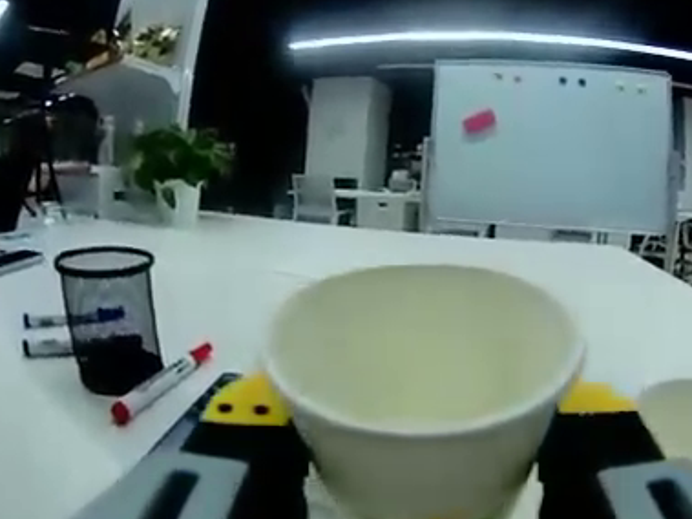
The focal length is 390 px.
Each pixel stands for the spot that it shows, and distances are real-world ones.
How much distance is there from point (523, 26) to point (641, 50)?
143.1 cm

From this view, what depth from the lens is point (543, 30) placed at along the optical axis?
3114 millimetres

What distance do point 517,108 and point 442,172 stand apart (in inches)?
14.06

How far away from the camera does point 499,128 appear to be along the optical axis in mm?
1203

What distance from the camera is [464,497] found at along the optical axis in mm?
70

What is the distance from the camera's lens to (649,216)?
1.011 m

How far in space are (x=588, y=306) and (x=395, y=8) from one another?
3.740 meters

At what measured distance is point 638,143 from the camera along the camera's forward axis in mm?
983

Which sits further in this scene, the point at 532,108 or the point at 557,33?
the point at 557,33

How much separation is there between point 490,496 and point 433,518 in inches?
0.56

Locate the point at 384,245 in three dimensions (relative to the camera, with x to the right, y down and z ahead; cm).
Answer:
(9.6, -3.4, 96.5)

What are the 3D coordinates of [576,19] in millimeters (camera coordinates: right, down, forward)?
(2175, -2314, 2705)

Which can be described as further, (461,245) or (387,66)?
(387,66)

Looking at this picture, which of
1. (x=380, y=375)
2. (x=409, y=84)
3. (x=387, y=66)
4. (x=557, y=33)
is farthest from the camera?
(x=409, y=84)

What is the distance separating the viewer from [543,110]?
1121mm

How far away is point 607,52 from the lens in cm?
327.0

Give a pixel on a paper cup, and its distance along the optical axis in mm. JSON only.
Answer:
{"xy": [424, 382], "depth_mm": 117}

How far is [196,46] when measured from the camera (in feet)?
4.343
